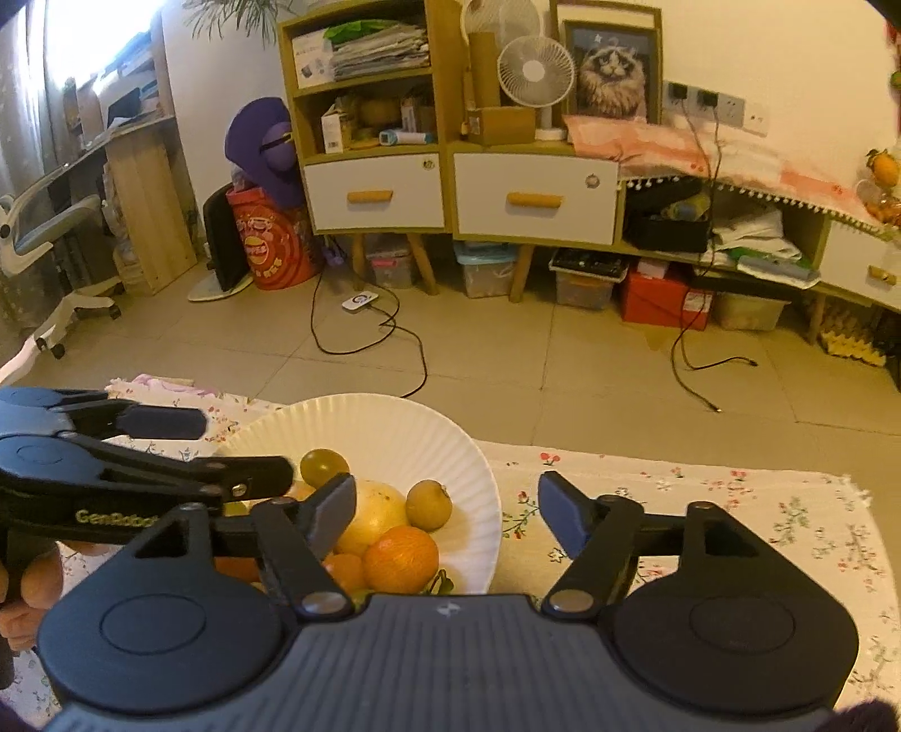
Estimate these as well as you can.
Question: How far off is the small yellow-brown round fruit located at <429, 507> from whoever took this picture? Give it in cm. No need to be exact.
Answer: 21 cm from the camera.

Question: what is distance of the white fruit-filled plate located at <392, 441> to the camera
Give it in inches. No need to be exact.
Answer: It's about 11 in away.

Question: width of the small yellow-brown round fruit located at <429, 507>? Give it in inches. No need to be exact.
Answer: 1 in

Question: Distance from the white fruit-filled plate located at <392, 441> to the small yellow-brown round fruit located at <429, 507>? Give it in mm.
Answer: roughly 71 mm

